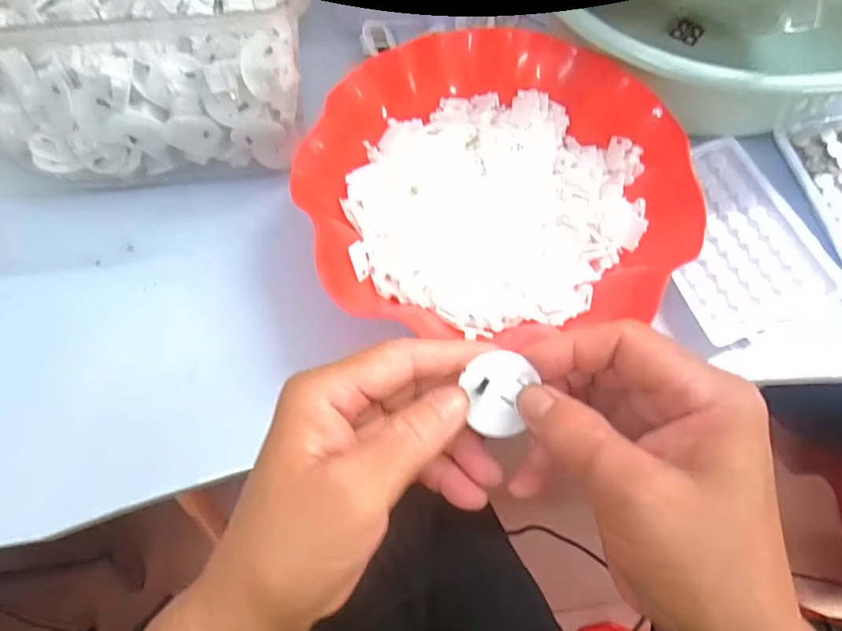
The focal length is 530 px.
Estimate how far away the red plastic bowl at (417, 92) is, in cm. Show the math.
Edge pixels: (288, 183), (699, 183)
Physical span ≈ 25.6 cm
Apparent span = 699 - 288 = 411 px
Depth = focal length * physical span / apparent span = 530 * 25.6 / 411 = 33.0 cm
